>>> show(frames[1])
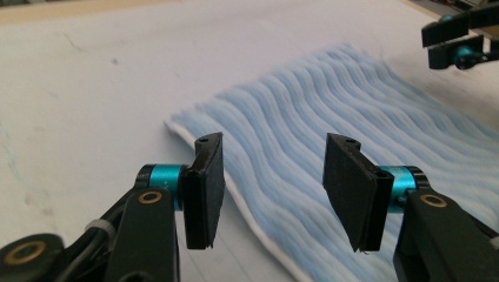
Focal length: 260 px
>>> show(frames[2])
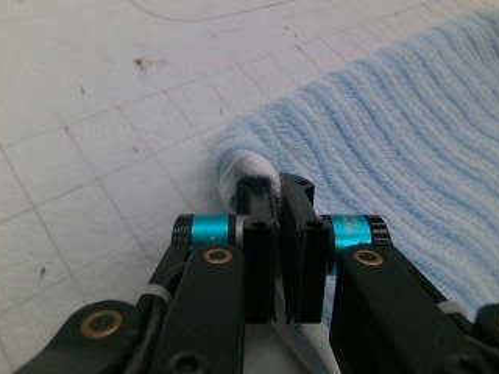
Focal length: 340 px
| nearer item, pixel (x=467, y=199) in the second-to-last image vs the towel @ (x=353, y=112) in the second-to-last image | Pixel (x=467, y=199) in the second-to-last image |
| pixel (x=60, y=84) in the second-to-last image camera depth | 20.4cm |
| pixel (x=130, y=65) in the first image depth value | 23.2cm |
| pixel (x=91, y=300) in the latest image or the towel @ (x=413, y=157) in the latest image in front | Pixel (x=91, y=300) in the latest image |
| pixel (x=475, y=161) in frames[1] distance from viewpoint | 22.7cm |
